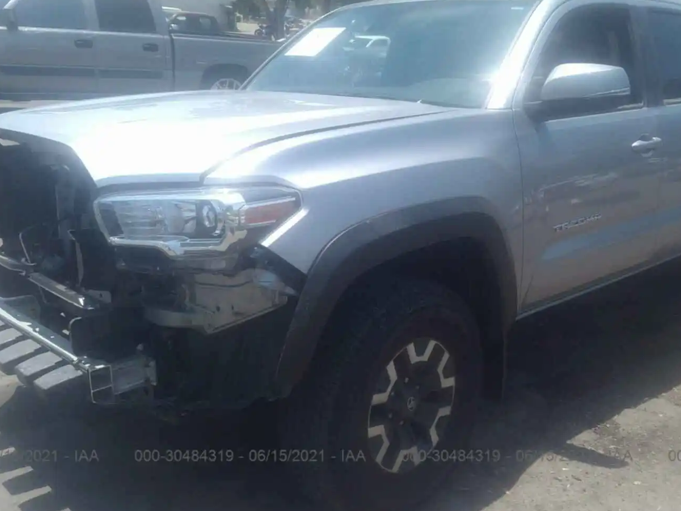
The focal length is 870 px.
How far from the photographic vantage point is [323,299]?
2723mm

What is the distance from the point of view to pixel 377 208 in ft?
9.44

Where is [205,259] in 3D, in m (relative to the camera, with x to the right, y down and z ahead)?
(-0.40, 0.01, 2.62)

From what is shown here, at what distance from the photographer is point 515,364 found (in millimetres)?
4724

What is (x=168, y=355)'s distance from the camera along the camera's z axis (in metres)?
2.80

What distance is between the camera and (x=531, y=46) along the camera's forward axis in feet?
12.1

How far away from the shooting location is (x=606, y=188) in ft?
12.7

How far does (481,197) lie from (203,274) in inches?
44.7

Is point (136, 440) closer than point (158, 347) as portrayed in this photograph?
No

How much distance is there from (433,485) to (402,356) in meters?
0.58

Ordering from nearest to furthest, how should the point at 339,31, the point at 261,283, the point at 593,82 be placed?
the point at 261,283
the point at 593,82
the point at 339,31

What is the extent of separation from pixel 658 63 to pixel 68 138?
2973 mm

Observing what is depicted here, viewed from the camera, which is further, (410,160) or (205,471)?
(205,471)

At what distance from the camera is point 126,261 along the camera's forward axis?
2.71 meters

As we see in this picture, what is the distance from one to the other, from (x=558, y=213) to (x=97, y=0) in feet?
31.4

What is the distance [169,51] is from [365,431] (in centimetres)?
971

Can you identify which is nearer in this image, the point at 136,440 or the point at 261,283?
the point at 261,283

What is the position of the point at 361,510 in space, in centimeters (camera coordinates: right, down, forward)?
(8, 90, 306)

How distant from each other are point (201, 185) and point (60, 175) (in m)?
0.74

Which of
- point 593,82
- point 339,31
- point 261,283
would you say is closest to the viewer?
point 261,283

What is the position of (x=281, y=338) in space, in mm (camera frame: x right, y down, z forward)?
(-180, 257, 2699)

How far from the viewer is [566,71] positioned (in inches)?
135

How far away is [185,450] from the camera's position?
12.3 feet
